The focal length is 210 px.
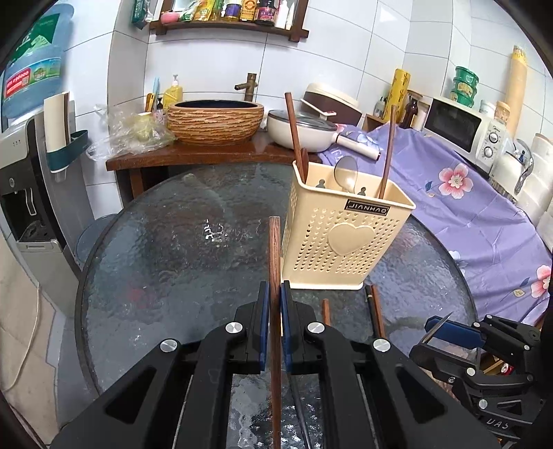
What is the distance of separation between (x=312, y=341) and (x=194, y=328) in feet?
0.64

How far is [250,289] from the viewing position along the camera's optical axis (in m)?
0.28

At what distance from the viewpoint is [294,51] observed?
792mm

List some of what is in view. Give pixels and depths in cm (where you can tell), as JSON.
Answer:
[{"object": "cream utensil basket", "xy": [340, 238], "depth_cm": 23.0}, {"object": "basin", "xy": [216, 121], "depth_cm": 59.8}, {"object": "purple cloth", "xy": [477, 221]}, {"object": "brown wooden chopstick", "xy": [274, 263], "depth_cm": 12.6}, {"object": "pot", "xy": [300, 130]}]

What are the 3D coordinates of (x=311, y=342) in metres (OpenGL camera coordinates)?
(0.014, -0.044, -0.076)

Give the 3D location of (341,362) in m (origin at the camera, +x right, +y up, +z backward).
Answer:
(0.022, -0.044, -0.059)

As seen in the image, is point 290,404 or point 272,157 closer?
point 290,404

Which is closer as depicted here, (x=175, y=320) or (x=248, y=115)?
(x=175, y=320)

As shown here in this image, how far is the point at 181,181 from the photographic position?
0.48m

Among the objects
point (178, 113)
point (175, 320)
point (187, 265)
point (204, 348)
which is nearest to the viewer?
point (204, 348)

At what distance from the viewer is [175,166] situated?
2.401ft

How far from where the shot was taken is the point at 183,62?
0.70 meters

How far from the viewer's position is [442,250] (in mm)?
431

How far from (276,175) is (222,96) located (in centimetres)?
67.0

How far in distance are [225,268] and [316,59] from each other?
1.15 m

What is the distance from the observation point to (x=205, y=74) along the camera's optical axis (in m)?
0.78

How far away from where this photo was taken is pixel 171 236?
33.0 centimetres

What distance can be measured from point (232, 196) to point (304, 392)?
0.39 meters
